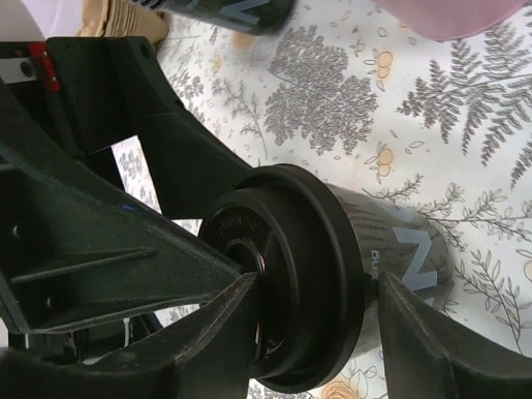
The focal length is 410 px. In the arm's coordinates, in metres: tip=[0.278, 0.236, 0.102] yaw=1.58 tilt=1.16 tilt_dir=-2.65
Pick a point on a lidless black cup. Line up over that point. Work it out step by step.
Lidless black cup: at (318, 241)
Where the gripper would land: (318, 282)
Gap right in the image ≈ 0.007 m
Gap up in the image ≈ 0.014 m
Image right, in the arm's axes = (cos(yaw), sin(yaw)) = (cos(1.58), sin(1.58)) = (-0.009, 1.000)
Image up, in the arm's axes = (-sin(yaw), cos(yaw)) = (-1.000, -0.009)
Move = gap right × image right + gap up × image up = 0.007 × (-0.009, 1.000) + 0.014 × (-1.000, -0.009) = (-0.014, 0.007) m
Goal = tip + move = (0.278, 0.236) + (-0.014, 0.007) = (0.264, 0.243) m
Length of the move = √((-0.014)² + 0.007²) = 0.016 m
Lined up to begin with (within 0.02 m)? 0.016 < 0.02, so yes
